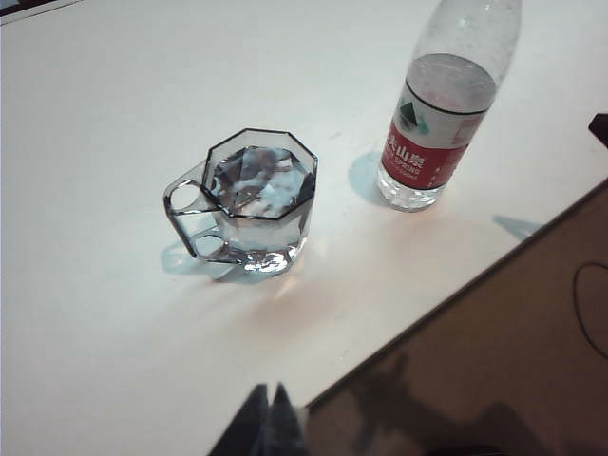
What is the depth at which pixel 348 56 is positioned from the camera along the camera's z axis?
0.52 m

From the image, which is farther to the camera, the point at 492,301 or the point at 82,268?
the point at 492,301

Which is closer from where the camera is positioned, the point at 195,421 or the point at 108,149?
the point at 195,421

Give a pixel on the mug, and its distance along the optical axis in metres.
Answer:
(258,195), 0.311 metres

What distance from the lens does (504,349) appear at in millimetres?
833

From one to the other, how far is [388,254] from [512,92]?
273 mm

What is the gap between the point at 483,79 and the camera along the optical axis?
28.5cm

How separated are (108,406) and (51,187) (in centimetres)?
21.3

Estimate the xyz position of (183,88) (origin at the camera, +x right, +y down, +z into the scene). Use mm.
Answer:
(-142, -155, 479)

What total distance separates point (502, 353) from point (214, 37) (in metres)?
0.74

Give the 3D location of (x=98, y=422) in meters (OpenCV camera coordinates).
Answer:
(-0.151, 0.137, 0.306)

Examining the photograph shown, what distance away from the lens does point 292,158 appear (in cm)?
32.5

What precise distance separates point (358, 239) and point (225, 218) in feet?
0.46

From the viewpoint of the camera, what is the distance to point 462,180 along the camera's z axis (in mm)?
436

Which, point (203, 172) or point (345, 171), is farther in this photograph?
point (345, 171)

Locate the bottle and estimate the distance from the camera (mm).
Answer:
(442, 114), 306 mm

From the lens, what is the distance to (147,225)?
389mm

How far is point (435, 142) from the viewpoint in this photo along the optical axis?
1.075 feet

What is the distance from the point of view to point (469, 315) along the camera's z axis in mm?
860
